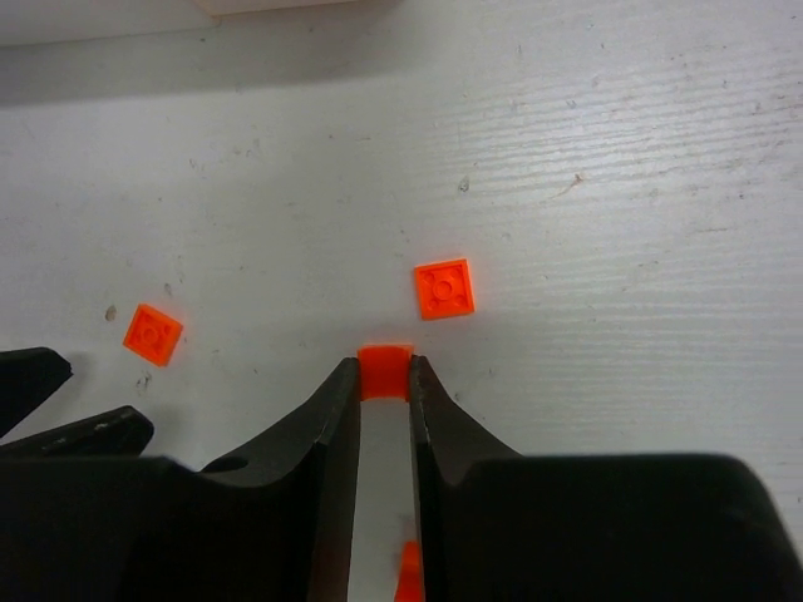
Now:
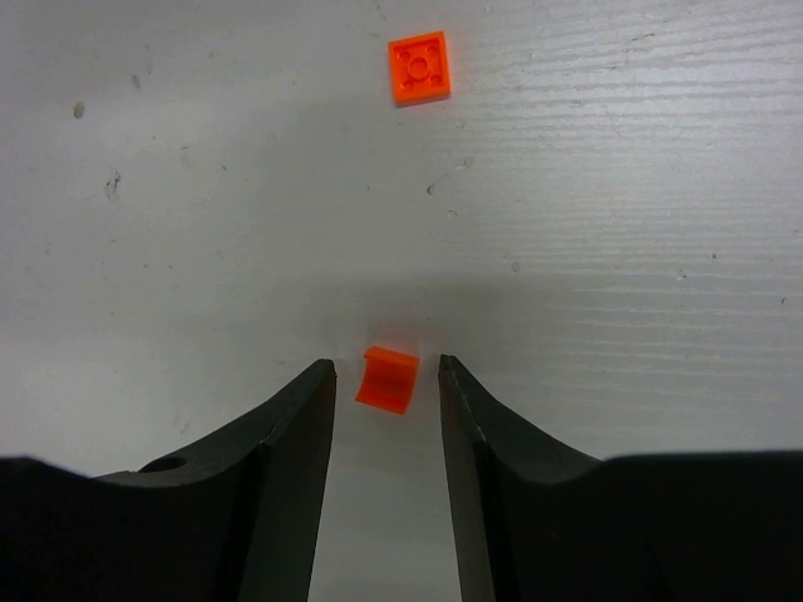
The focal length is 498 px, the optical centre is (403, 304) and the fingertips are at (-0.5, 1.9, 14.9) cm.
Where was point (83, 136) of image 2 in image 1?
[115, 337]
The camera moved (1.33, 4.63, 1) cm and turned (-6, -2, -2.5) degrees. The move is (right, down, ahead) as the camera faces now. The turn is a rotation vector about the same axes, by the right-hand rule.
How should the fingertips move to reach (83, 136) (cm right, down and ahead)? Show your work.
Match in image 1: (115, 337)
Lens distortion: small
Corrected for the turn = (115, 337) rotated by (6, 2, 2.5) degrees = (138, 273)
Disparity in y = 273 − 136 = 137 px
Pixels from centre = 273 − 304 = -31 px
Depth = (focal length × move down − pixels from centre × move ahead) ÷ disparity = (498 × 4.63 − (-31) × 1) ÷ 137 = (2305.74 − (-31)) ÷ 137 = 2336.74 ÷ 137 = 17.1 cm
Right of the camera ≈ -11.2 cm
Down from the camera ≈ -5.9 cm
Offset = (right, down, depth) − fingertips = (-11.2, -5.9, 17.1) − (-0.5, 1.9, 14.9) = (-10.7, -7.8, 2.2) cm
Would closing now pinch that exact spot? no
